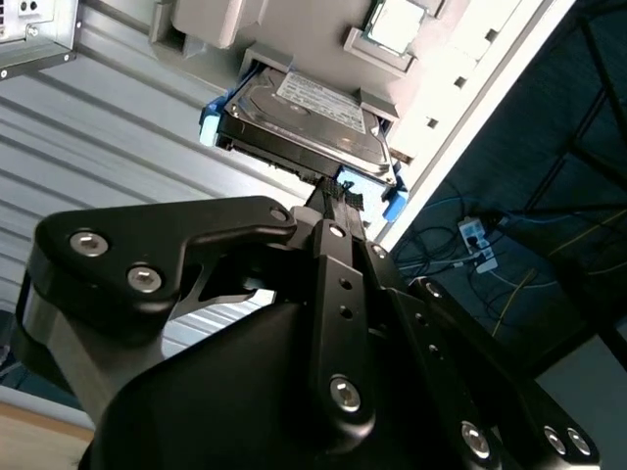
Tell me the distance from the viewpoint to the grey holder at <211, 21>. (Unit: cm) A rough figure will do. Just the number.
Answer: 18
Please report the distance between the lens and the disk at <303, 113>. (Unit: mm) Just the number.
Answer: 229
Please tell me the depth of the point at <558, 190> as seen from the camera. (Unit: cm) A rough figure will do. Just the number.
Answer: 121
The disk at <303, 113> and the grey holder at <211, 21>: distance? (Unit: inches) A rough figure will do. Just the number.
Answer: 3
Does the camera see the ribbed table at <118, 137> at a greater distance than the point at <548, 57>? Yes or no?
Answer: No.
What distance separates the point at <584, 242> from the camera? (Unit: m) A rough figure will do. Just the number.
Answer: 1.30
